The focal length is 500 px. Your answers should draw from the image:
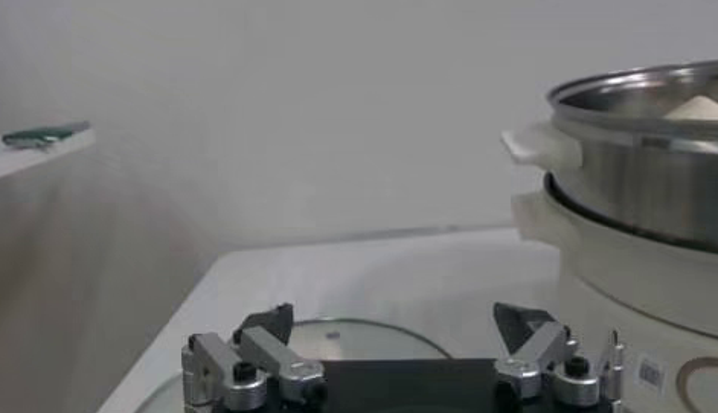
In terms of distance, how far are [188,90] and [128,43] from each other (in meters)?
0.098

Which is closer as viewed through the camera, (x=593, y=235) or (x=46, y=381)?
(x=593, y=235)

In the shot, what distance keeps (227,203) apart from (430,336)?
38.4 cm

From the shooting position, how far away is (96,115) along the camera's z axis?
27.93 inches

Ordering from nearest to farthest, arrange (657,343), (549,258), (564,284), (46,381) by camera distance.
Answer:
(657,343) → (564,284) → (549,258) → (46,381)

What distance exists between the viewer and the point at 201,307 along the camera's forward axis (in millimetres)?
592

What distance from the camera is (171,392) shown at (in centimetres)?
45.0

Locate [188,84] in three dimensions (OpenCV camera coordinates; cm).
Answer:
(-23.3, -16.6, 68.3)

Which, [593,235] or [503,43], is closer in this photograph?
[593,235]

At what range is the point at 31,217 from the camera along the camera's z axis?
772 mm

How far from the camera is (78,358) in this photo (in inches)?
33.45

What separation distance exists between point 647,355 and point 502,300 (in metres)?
0.209

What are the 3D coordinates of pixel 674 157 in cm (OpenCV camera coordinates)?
(17.1, -2.6, 26.6)

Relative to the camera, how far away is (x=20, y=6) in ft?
2.194

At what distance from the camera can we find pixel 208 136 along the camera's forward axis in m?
0.704

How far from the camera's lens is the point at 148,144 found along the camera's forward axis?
716 mm

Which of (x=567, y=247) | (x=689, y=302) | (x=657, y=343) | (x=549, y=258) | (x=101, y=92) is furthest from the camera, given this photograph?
(x=101, y=92)

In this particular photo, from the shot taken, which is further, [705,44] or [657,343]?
[705,44]

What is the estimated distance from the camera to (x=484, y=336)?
1.549ft

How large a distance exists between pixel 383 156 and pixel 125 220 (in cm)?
40.1

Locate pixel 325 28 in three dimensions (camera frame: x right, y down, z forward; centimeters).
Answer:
(-4.3, -22.9, 64.0)

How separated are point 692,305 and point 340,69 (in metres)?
0.491

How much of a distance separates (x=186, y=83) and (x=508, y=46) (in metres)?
0.429
